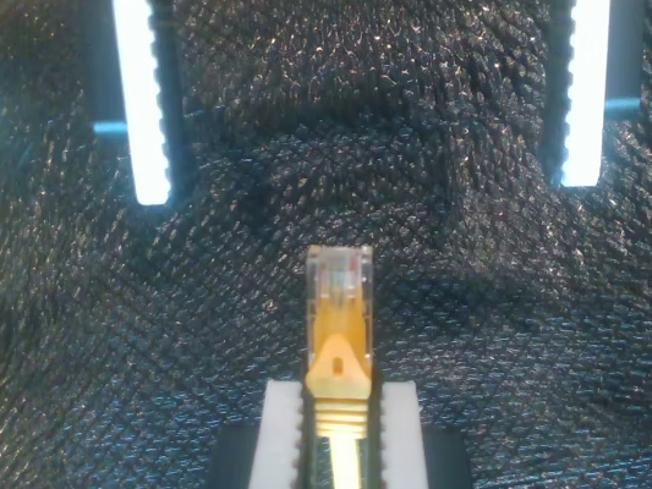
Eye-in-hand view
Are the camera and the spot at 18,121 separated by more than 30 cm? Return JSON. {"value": true}
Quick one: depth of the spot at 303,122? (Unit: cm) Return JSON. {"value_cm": 46.2}
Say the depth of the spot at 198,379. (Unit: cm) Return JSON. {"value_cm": 44.1}
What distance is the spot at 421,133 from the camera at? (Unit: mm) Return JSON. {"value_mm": 453}
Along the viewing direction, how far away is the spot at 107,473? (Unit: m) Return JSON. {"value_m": 0.436}
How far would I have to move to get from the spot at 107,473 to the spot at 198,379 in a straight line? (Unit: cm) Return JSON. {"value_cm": 7.3}
